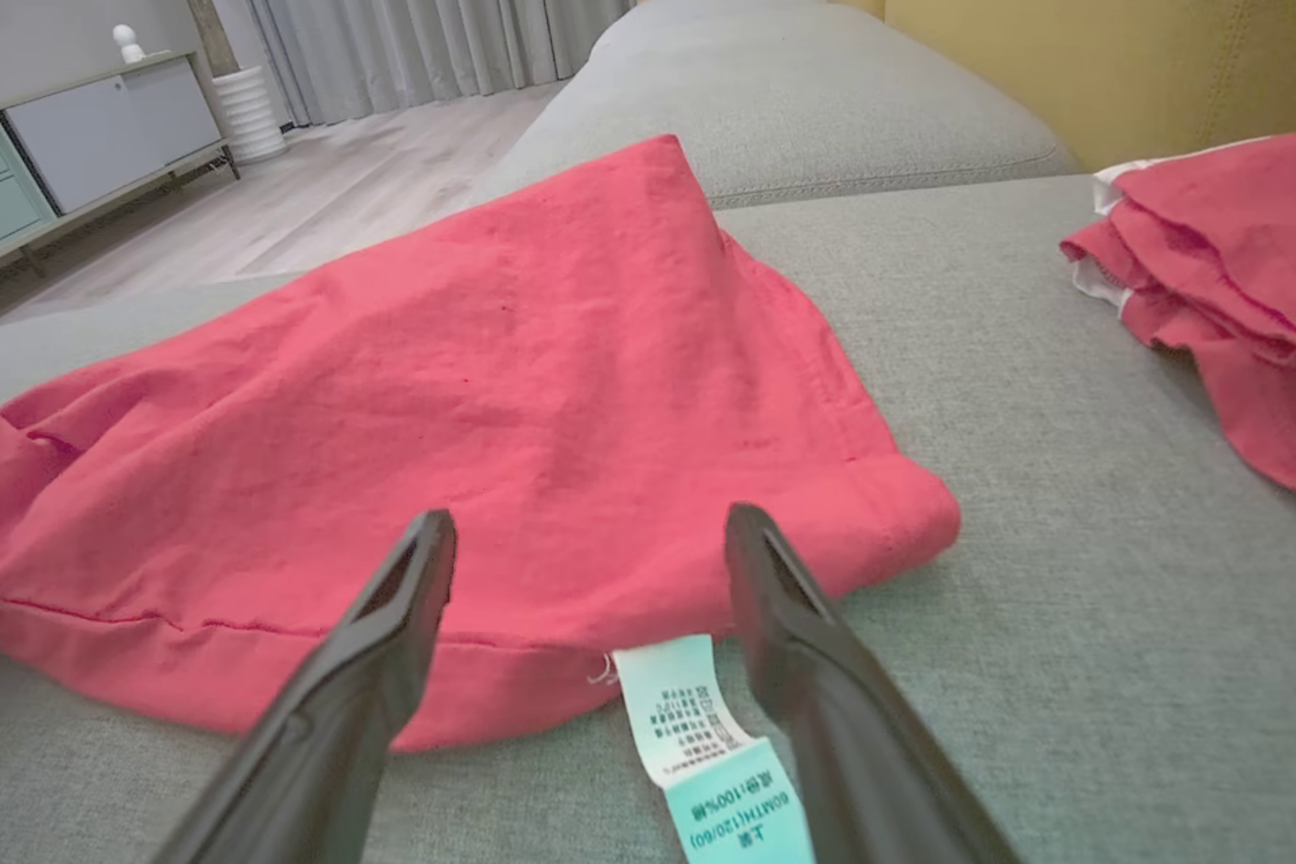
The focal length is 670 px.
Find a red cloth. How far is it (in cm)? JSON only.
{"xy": [1265, 240], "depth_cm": 18.8}
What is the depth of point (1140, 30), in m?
0.47
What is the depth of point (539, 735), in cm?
15.4
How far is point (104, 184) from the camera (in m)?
2.16
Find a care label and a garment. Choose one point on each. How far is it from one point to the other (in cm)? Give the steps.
Care label: at (714, 767), depth: about 13.4 cm
Garment: at (552, 369), depth: about 21.8 cm
Offset across the image: about 10.0 cm
Depth offset = 21.8 - 13.4 = 8.4 cm
Straight-line distance = sqrt(offset across the image^2 + depth offset^2) = sqrt(10.0^2 + 8.4^2) = 13.1 cm
